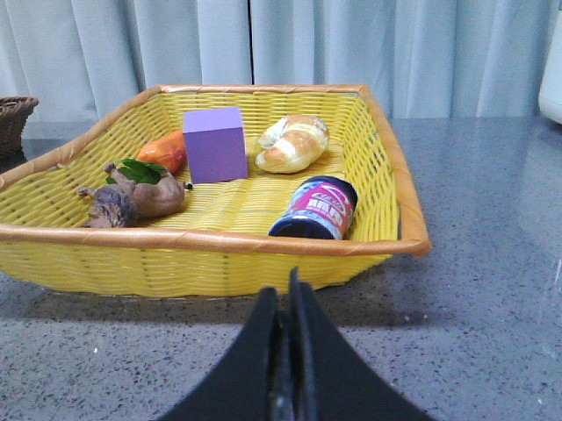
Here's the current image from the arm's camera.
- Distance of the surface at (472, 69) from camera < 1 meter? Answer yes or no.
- Yes.
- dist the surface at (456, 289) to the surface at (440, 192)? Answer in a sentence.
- My estimate is 0.173 meters.
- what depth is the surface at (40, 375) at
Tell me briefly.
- Somewhere near 0.226 meters.
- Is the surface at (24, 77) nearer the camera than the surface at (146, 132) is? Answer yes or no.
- No.
